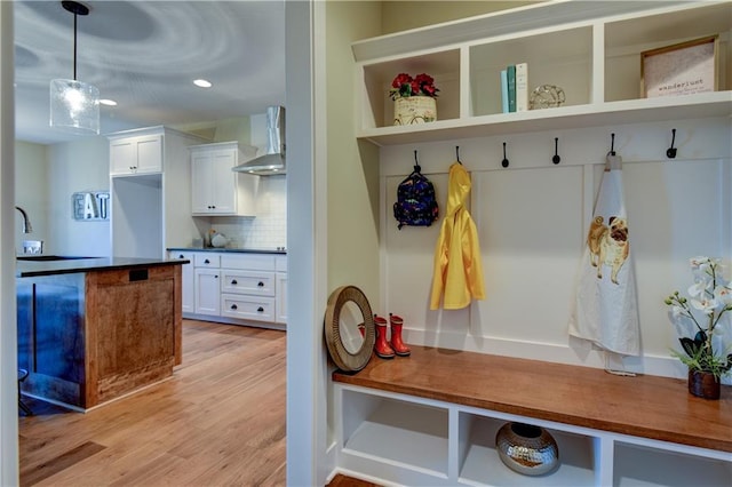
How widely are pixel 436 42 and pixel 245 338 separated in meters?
3.34

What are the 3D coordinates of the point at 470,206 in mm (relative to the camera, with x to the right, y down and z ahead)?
(539, -192, 1931)

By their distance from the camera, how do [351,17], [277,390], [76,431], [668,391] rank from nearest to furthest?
[668,391], [351,17], [76,431], [277,390]

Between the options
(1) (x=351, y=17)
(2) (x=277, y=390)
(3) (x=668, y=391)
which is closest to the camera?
(3) (x=668, y=391)

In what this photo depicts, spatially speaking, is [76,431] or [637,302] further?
[76,431]

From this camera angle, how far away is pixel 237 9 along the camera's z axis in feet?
8.05

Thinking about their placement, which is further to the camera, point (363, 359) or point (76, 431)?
point (76, 431)

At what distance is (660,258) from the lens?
1626mm

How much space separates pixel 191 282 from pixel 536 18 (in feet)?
14.5

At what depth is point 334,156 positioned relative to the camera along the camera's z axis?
1.62m

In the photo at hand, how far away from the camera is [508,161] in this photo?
185 cm

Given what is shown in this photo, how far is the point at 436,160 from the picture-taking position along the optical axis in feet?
6.55

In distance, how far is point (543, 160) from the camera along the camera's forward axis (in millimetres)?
1794

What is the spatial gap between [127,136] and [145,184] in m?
0.76

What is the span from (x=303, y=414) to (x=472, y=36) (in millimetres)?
1739

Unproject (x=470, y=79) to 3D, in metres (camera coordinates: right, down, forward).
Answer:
(0.47, -0.73, 1.67)

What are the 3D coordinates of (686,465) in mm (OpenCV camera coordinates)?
(1301, 902, 1519)

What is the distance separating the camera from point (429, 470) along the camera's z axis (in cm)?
154

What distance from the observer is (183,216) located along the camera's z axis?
4809mm

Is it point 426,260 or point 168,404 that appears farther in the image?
point 168,404

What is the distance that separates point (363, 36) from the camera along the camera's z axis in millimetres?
1881

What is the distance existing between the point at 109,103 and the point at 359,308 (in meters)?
4.30

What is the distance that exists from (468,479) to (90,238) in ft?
21.5
